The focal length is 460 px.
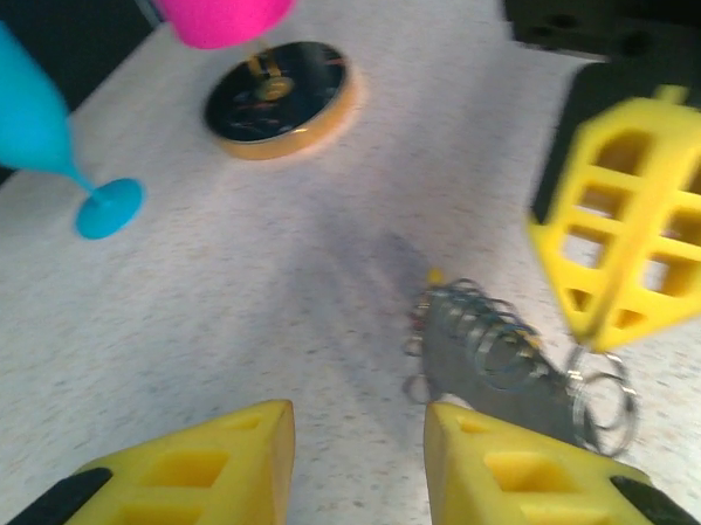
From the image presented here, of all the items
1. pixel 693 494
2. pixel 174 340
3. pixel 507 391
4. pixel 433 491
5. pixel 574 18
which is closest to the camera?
pixel 433 491

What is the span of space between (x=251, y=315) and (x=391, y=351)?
109 mm

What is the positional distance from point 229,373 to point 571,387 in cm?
23.8

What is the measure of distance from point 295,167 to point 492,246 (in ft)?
0.619

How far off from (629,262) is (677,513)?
0.065 meters

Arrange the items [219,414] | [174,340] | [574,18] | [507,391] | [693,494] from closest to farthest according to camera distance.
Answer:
[574,18] → [507,391] → [693,494] → [219,414] → [174,340]

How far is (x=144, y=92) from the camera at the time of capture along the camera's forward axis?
54.6cm

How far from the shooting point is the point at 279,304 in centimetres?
33.2

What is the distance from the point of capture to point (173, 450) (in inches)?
2.80

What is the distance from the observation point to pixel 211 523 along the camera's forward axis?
0.055 m

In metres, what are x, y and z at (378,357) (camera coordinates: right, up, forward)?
(0.018, -0.061, 0.291)

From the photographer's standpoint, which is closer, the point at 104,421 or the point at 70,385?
the point at 104,421

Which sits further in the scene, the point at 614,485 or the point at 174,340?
the point at 174,340

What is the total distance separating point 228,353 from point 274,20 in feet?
0.717

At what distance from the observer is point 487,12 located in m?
0.463

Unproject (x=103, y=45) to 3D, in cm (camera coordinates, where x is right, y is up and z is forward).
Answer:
(-31.8, 28.0, 57.9)

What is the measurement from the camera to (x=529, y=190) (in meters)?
0.332

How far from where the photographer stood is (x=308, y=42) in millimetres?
476

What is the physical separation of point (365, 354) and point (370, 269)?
0.065 metres

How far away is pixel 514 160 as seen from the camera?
0.349 m

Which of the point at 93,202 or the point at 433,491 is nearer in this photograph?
the point at 433,491

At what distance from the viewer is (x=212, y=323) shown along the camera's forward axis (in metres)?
0.338

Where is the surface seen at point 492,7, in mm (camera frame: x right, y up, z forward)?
(146, 263, 465)
